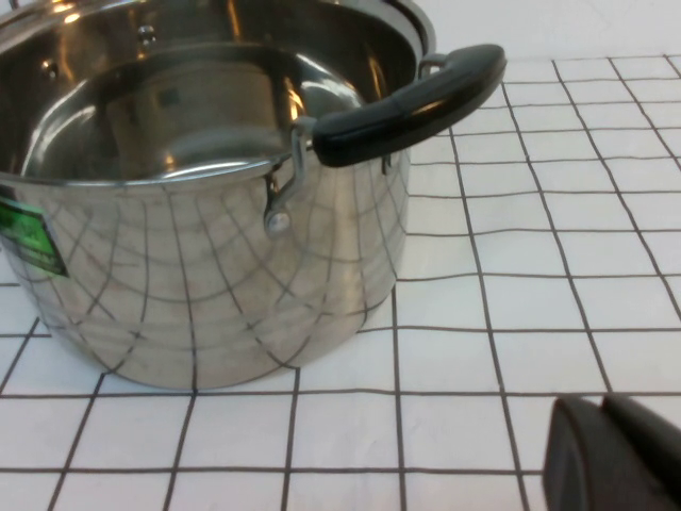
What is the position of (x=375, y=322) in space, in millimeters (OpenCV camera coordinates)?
(20, 29, 354)

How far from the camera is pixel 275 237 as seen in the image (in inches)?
10.16

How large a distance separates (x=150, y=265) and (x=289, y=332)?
0.079 meters

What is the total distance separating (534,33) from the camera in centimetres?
59.0

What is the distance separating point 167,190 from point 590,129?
0.387 metres

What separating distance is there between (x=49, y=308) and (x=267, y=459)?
0.122 metres

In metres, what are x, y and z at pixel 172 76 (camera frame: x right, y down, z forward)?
(-0.105, -0.124, 0.414)

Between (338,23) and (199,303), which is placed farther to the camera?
(338,23)

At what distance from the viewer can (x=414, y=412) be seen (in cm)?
31.0

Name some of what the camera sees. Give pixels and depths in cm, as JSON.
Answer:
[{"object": "pot", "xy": [213, 213], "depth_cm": 23.8}]

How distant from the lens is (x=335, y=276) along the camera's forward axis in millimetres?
300

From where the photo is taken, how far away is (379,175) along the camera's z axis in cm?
28.2

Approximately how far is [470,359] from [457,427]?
43mm

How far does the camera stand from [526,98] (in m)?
0.543

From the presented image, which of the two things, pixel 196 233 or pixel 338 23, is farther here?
pixel 338 23

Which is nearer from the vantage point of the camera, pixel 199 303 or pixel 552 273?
pixel 199 303

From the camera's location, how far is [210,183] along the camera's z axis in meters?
0.224

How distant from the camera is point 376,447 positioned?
0.972ft
